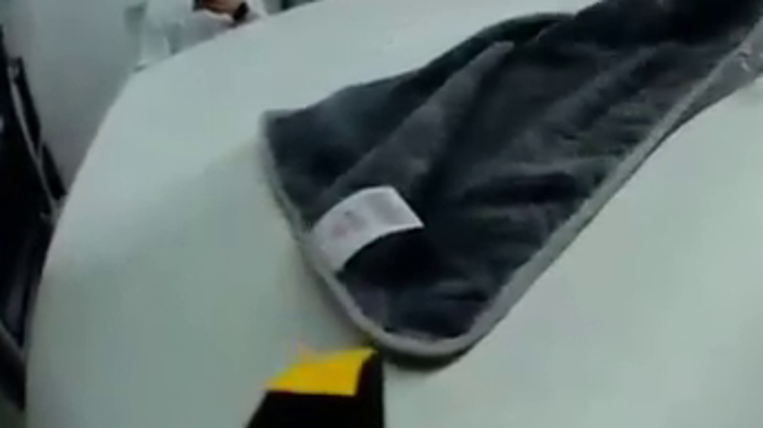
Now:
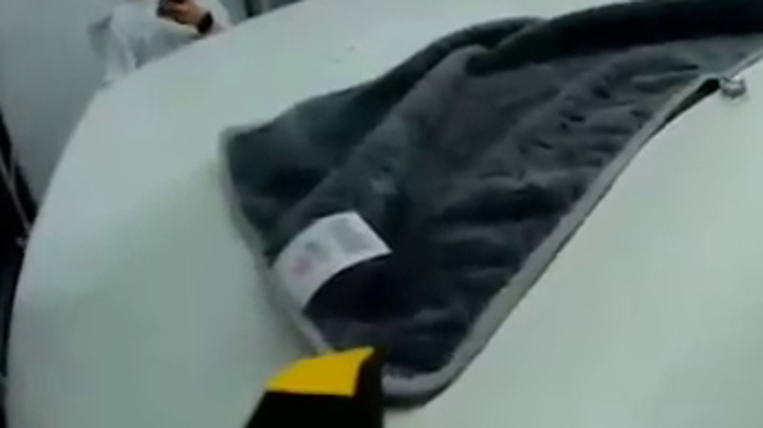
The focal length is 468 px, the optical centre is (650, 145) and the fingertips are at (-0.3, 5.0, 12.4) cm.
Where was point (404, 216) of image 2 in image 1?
[436, 193]
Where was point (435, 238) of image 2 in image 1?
[464, 215]
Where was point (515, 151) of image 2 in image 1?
[542, 140]
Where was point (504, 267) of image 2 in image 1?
[527, 244]
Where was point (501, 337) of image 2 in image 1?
[520, 310]
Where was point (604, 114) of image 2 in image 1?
[629, 106]
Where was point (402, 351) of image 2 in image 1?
[426, 316]
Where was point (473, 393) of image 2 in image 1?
[489, 367]
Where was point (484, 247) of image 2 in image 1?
[509, 225]
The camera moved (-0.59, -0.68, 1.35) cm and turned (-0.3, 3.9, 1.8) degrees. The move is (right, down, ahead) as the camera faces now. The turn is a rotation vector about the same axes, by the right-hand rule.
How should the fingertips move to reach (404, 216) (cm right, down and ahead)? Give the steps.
Same point in image 1: (436, 193)
Lens distortion: too large to triangulate
Depth by eye ≈ 21.4 cm
Right of the camera ≈ -12.6 cm
Down from the camera ≈ 3.6 cm
Offset = (right, down, depth) − fingertips = (-12.6, 3.6, 21.4) − (-0.3, 5.0, 12.4) = (-12.3, -1.4, 9.0) cm
Between the fingers? no
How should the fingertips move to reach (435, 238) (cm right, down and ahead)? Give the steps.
Same point in image 1: (464, 215)
Lens distortion: too large to triangulate
Depth by eye ≈ 20.4 cm
Right of the camera ≈ -10.3 cm
Down from the camera ≈ 4.4 cm
Offset = (right, down, depth) − fingertips = (-10.3, 4.4, 20.4) − (-0.3, 5.0, 12.4) = (-10.0, -0.6, 8.0) cm
Between the fingers? no
